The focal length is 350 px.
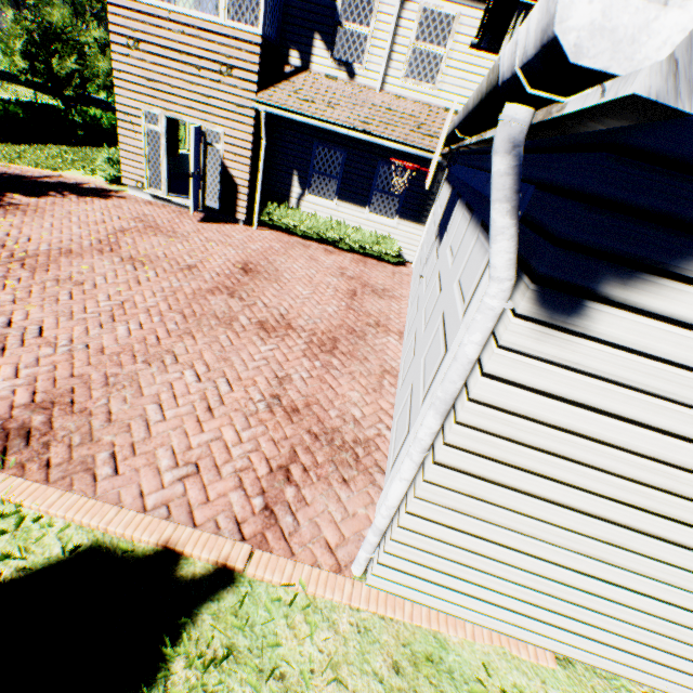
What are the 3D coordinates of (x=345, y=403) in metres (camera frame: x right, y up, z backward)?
(-0.01, -0.79, -4.81)

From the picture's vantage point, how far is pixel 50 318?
4.93 metres

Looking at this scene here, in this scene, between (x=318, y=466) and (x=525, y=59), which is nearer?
(x=525, y=59)

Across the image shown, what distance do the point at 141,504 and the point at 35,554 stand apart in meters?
0.71

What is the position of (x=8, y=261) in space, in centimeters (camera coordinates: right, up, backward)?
(-585, 147, -599)

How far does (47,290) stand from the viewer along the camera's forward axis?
18.0 feet

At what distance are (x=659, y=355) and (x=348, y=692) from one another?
8.89 feet

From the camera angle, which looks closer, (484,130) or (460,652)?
(484,130)

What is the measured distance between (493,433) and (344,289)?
6750 millimetres

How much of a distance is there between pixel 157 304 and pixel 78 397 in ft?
7.83

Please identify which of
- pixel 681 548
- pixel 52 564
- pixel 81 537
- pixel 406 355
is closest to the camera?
pixel 681 548

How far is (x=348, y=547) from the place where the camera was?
124 inches

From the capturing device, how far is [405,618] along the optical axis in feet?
8.90

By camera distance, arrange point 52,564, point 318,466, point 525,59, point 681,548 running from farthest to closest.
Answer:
point 318,466 → point 52,564 → point 681,548 → point 525,59

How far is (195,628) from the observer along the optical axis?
239cm

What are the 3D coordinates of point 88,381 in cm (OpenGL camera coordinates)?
(-306, -42, -411)

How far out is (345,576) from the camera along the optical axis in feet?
9.43

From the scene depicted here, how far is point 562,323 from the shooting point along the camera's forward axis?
1521 millimetres

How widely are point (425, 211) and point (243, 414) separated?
350 inches

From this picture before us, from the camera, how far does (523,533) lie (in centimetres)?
218

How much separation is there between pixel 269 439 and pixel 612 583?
3171mm

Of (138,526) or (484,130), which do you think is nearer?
(484,130)

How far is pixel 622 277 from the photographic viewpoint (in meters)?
1.39
